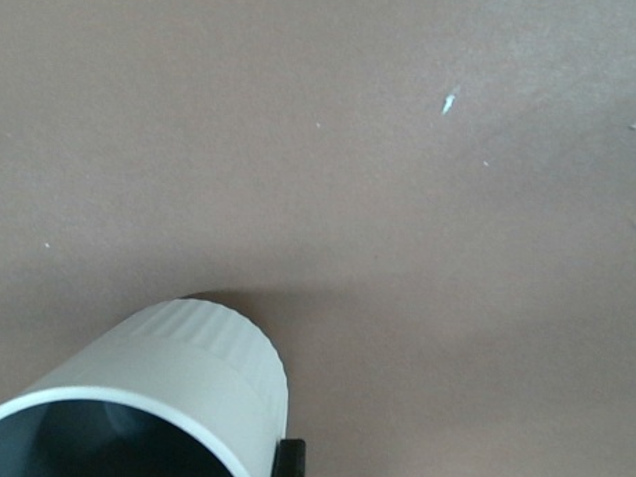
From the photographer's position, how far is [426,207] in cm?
19.9

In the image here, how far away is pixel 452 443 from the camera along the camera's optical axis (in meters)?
0.208

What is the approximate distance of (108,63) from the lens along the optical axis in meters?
0.196

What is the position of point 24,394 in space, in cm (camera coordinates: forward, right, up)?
(11.6, -6.6, -3.5)

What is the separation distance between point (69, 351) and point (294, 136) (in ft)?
0.406

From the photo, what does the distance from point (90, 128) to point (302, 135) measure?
0.079 meters

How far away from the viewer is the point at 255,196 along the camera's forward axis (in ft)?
0.658

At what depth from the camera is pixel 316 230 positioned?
0.202m

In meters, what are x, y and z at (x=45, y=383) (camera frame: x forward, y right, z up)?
(0.121, -0.063, -0.034)

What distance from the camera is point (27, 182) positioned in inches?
8.02

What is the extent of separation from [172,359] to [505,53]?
0.494 feet

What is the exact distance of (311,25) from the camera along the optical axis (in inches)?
7.60

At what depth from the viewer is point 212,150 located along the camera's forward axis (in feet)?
0.652

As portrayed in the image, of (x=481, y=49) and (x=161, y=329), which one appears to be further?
(x=481, y=49)

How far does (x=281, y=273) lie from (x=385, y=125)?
0.218 ft

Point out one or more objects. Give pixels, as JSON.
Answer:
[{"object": "cup", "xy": [139, 409]}]

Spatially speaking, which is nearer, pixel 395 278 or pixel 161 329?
pixel 161 329

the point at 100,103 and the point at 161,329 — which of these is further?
the point at 100,103
